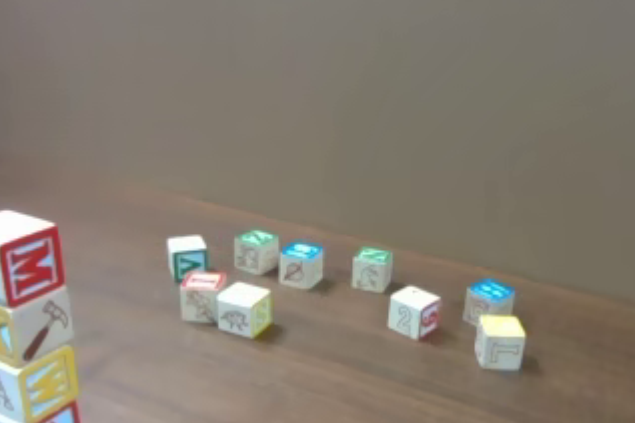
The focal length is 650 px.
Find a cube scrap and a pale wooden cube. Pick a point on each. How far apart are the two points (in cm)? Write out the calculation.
Cube scrap: at (373, 261), depth ≈ 58.3 cm
Pale wooden cube: at (243, 301), depth ≈ 48.9 cm
Difference across the image ≈ 9.9 cm
Depth difference = 58.3 − 48.9 = 9.4 cm
Distance = √(difference across the image² + depth difference²) = √(9.9² + 9.4²) = 13.7 cm
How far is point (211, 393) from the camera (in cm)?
43.2
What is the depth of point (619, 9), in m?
0.536
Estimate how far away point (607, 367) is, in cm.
50.6
